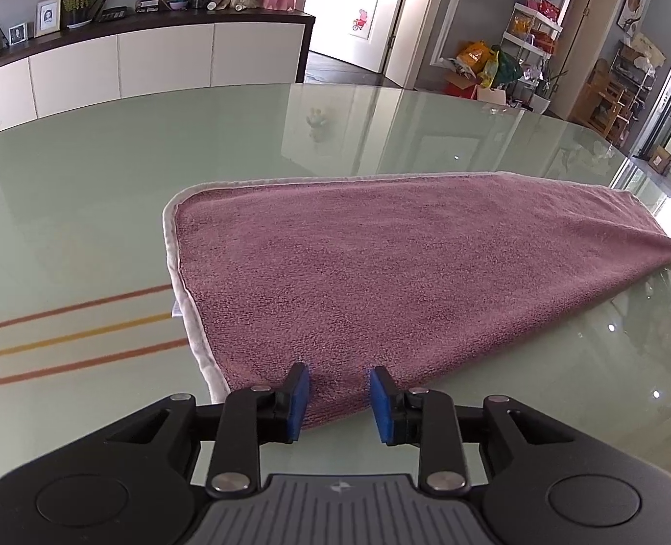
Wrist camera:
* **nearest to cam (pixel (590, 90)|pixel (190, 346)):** pixel (190, 346)
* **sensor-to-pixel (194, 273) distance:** 19.1 cm
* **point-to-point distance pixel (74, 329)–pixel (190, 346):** 7.0 cm
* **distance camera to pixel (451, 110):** 50.6 cm
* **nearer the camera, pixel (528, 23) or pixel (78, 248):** pixel (78, 248)
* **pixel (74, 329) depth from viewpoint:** 16.0 cm
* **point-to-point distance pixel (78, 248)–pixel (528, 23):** 264.1 cm
